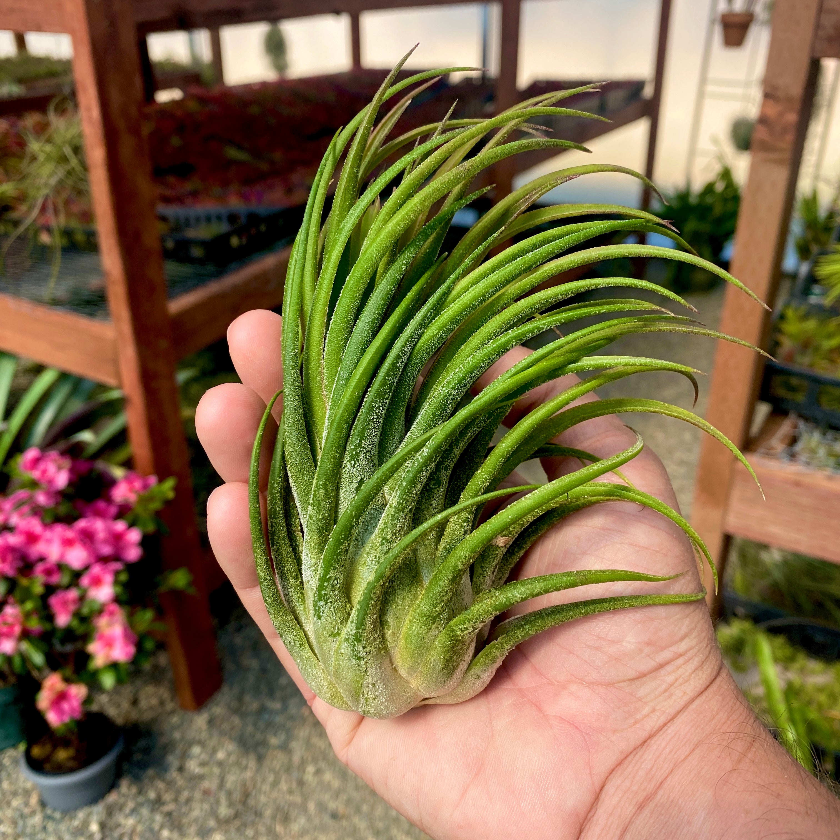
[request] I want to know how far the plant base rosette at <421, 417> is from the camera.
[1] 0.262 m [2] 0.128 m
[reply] 1
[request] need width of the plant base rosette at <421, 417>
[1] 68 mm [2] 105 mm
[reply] 2
